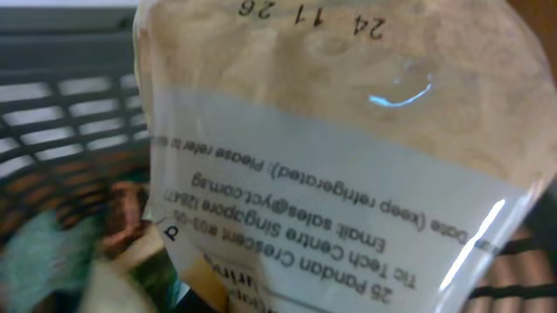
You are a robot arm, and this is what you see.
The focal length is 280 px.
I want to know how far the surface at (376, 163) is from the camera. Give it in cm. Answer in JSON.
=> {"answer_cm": 6.5}
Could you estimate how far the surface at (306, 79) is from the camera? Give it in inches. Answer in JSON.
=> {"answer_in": 2.7}
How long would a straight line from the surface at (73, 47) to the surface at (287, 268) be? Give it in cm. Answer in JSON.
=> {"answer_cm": 18.7}
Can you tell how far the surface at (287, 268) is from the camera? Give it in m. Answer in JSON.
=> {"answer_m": 0.063}
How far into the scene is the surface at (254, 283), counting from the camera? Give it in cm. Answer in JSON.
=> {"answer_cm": 6.5}
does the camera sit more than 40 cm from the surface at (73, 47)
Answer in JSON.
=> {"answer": false}
